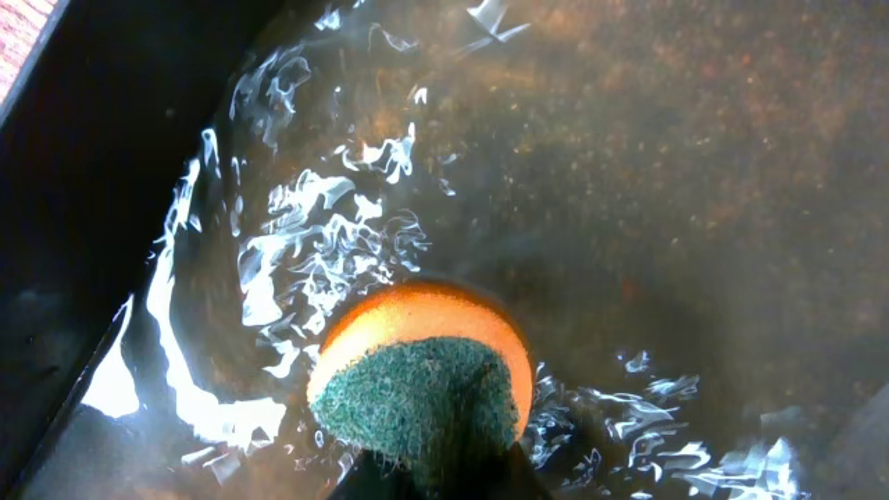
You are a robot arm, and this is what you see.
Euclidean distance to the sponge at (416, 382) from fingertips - 19 millimeters
